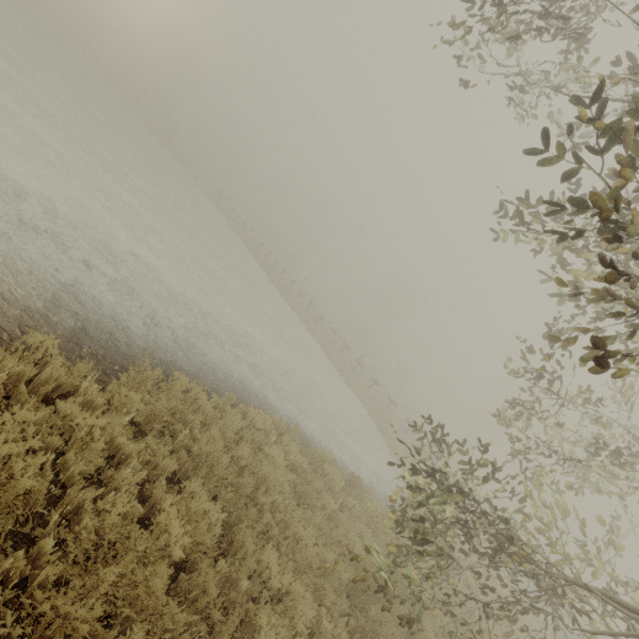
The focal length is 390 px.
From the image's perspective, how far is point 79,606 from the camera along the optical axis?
322 cm

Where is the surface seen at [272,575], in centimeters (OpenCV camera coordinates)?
(-64, 331, 535)

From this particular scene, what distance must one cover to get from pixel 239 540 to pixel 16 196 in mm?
8804

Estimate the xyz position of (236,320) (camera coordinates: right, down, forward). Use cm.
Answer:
(-346, -3, 1601)

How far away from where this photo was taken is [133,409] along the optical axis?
17.1 feet

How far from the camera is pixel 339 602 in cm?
679

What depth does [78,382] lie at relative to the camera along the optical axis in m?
4.96

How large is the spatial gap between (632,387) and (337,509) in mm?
6953

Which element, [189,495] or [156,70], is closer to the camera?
[189,495]

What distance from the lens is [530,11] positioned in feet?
15.4

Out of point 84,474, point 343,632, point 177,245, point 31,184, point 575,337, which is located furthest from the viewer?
point 177,245

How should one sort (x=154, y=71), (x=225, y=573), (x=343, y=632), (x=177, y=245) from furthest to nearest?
(x=154, y=71)
(x=177, y=245)
(x=343, y=632)
(x=225, y=573)

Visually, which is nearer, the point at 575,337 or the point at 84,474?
the point at 575,337

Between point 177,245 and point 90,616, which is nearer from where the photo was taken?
point 90,616

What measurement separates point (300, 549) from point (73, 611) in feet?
12.8

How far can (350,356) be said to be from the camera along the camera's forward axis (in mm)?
33881

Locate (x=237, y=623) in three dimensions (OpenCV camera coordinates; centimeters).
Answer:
(-91, 330, 449)

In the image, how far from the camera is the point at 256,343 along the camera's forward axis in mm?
15710

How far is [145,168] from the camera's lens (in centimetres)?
2725

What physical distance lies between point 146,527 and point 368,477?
34.4 feet
